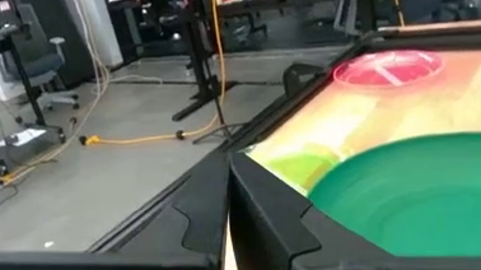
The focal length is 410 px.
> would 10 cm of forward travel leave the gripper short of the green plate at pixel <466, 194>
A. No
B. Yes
B. Yes
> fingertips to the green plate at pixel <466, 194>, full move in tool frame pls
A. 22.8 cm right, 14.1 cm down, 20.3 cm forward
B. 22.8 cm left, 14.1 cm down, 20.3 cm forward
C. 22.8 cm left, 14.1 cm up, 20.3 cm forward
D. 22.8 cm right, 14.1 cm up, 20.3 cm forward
A. 22.8 cm right, 14.1 cm down, 20.3 cm forward
